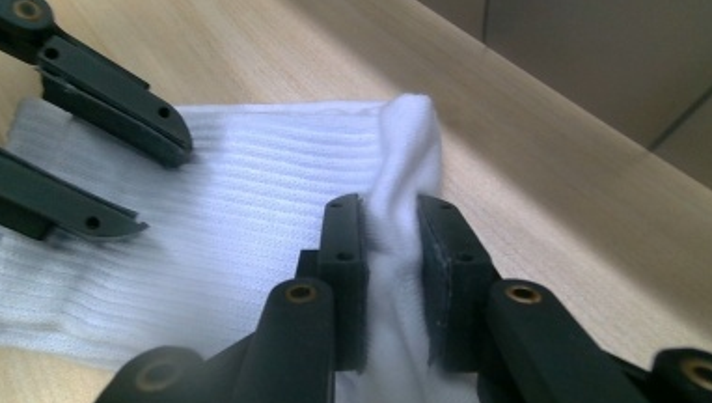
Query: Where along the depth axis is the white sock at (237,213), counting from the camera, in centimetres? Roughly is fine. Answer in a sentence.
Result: The white sock at (237,213) has a depth from the camera of 11 centimetres.
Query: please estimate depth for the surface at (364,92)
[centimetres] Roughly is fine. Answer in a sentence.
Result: The surface at (364,92) appears at a camera distance of 14 centimetres.
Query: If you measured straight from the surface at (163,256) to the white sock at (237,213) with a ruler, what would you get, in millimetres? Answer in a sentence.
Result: The surface at (163,256) and the white sock at (237,213) sit about 30 millimetres from each other.
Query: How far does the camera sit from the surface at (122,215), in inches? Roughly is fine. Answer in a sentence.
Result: Along the camera's viewing axis, the surface at (122,215) is 4 inches out.
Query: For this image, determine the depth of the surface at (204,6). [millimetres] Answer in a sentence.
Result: Measured from the camera, the surface at (204,6) is 170 millimetres away.
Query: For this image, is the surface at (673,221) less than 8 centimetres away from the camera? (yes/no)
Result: no
